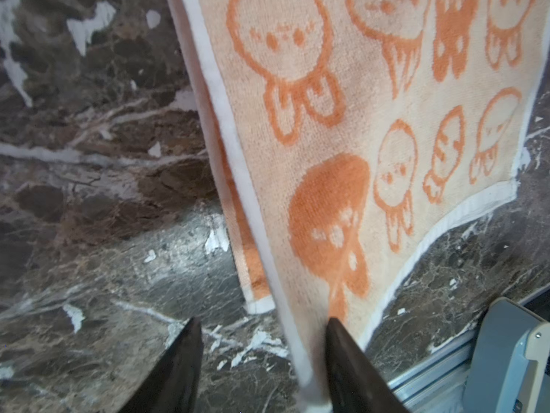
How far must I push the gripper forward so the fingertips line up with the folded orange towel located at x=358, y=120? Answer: 6.9 cm.
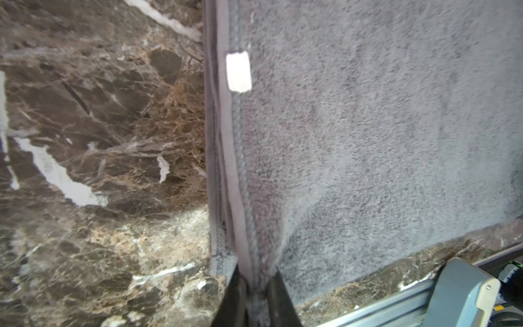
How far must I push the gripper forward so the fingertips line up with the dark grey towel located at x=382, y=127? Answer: 5.5 cm.
